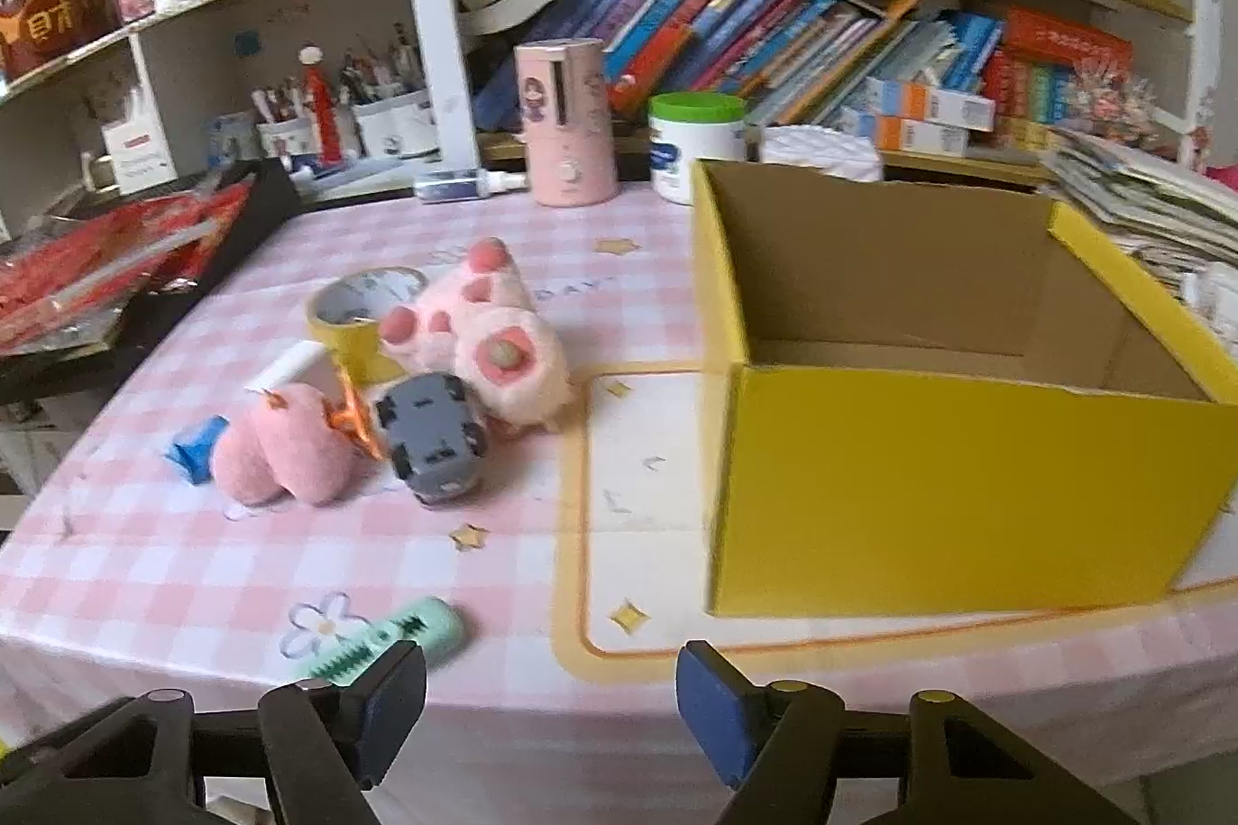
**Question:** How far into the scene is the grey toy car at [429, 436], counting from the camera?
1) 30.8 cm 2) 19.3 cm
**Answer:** 1) 30.8 cm

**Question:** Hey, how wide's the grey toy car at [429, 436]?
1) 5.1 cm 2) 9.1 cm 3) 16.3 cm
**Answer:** 1) 5.1 cm

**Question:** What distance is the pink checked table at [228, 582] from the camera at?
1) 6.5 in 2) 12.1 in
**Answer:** 2) 12.1 in

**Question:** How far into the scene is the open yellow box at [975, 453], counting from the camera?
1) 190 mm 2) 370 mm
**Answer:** 1) 190 mm

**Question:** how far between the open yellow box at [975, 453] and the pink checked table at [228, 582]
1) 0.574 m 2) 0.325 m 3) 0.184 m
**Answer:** 2) 0.325 m

